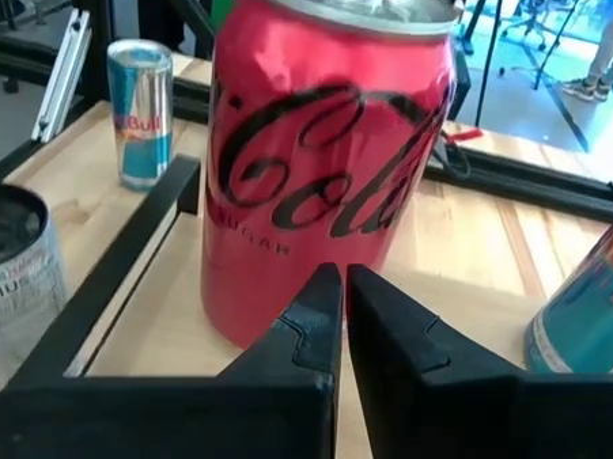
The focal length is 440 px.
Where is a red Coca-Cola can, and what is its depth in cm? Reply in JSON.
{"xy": [326, 148], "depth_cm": 10.5}
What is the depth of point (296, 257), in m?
0.127
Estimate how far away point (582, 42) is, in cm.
365.8
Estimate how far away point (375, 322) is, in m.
0.077
